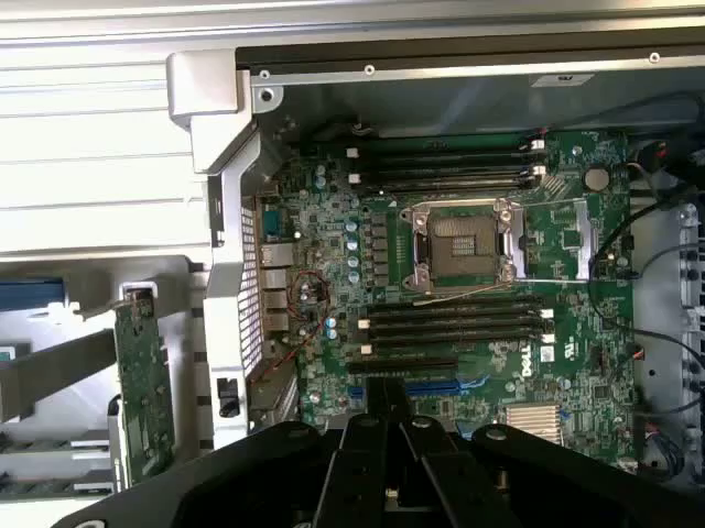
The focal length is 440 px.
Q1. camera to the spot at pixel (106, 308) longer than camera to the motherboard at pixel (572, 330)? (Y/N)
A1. N

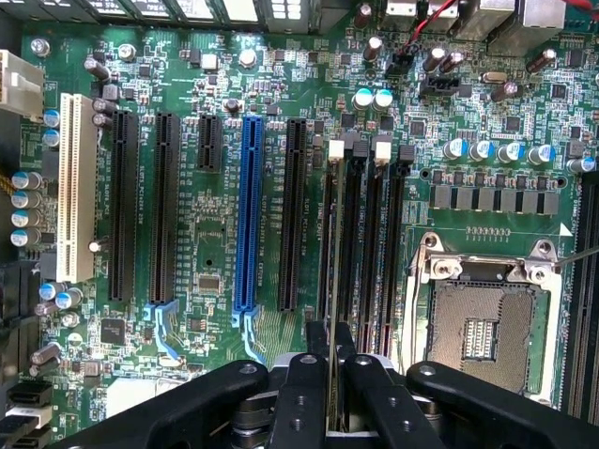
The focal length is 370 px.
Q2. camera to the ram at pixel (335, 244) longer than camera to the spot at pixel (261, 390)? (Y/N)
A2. Y

